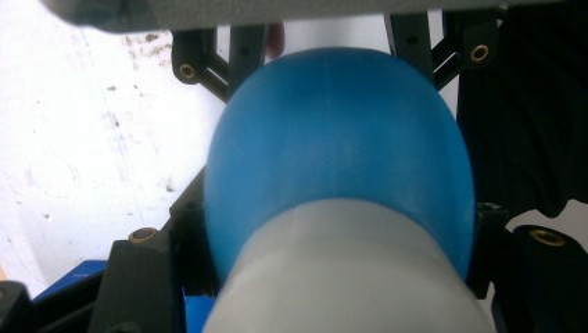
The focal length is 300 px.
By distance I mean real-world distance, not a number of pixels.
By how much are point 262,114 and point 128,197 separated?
0.888 ft

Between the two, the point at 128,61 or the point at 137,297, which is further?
the point at 128,61

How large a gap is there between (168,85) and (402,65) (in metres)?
0.22

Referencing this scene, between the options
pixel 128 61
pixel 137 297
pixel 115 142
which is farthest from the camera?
pixel 115 142

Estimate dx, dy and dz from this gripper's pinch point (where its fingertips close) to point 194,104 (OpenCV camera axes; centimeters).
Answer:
(-9.4, -5.9, 14.3)

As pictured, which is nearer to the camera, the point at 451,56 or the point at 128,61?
the point at 451,56

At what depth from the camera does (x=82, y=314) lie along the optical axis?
0.07 meters

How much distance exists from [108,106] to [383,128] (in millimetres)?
273

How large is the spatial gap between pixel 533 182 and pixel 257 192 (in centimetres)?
37.6

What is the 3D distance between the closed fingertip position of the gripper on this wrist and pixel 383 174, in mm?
41

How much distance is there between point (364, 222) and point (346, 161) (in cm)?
1.7

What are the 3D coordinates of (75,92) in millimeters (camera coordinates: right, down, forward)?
(-195, -66, 267)

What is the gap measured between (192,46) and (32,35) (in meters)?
0.26

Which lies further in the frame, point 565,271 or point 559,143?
point 559,143

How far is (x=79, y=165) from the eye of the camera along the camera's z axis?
29.3 centimetres

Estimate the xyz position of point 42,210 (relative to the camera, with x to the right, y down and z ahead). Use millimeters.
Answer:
(-268, 47, 319)

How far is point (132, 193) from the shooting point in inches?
11.63

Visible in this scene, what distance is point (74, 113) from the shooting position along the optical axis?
0.28m

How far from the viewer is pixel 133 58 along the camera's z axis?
0.821 feet

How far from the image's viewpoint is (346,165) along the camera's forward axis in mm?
73

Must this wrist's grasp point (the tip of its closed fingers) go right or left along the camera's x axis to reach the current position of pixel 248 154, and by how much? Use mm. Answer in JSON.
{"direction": "left", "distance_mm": 22}

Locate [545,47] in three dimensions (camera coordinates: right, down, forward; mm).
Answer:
(259, -121, 305)

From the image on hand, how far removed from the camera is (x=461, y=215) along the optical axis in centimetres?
8.0

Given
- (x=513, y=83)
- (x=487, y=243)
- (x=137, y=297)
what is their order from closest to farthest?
(x=137, y=297), (x=487, y=243), (x=513, y=83)

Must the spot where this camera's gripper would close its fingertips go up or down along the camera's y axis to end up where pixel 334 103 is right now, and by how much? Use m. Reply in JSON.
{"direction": "up", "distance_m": 0.023}

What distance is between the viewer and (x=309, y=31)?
0.736ft

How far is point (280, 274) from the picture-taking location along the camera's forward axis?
0.175 feet
